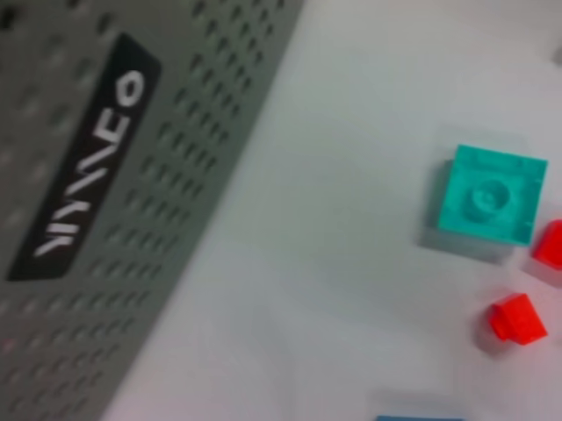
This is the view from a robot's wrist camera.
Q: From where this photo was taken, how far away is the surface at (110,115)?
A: approx. 12.0 centimeters
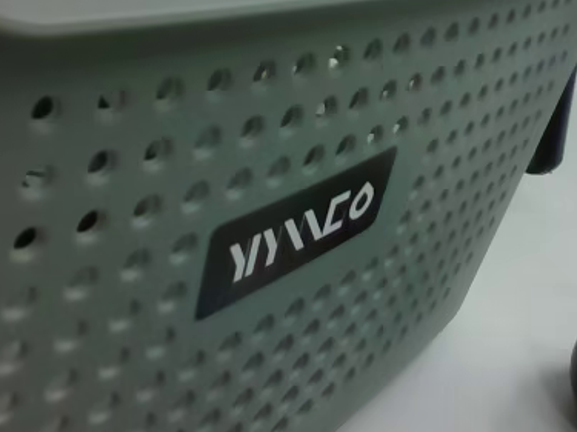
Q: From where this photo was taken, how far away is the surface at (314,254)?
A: approx. 19.8 centimeters
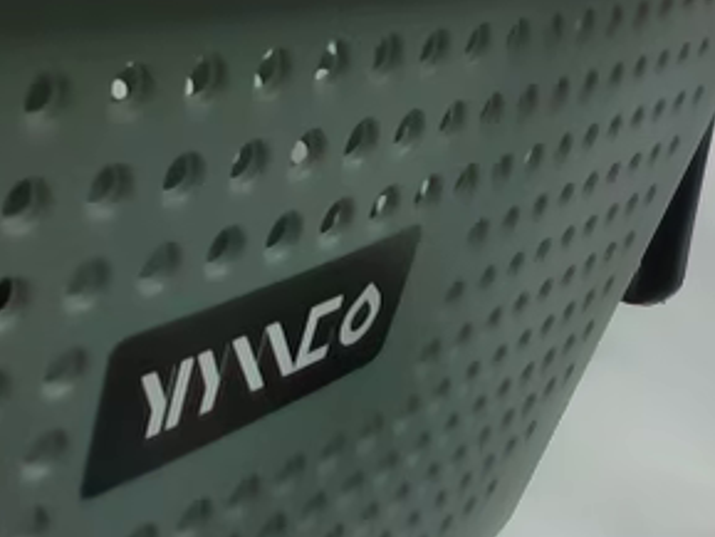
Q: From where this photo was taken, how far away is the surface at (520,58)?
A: approx. 19.7 centimeters
